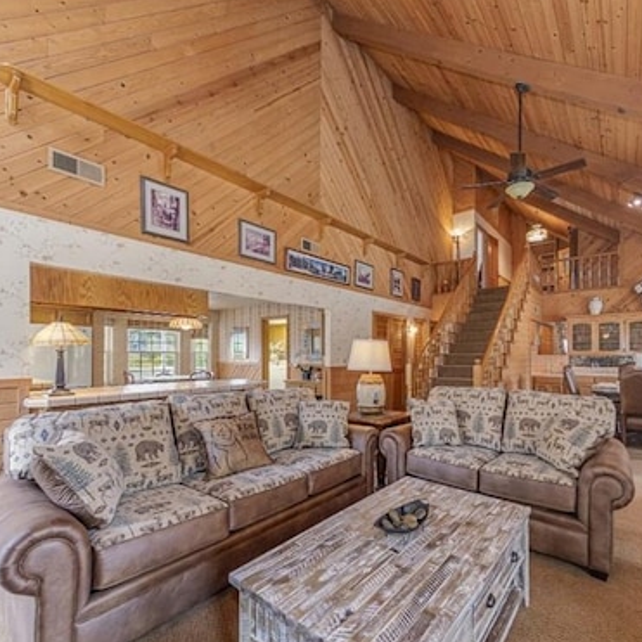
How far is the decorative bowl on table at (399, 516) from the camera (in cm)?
189.5
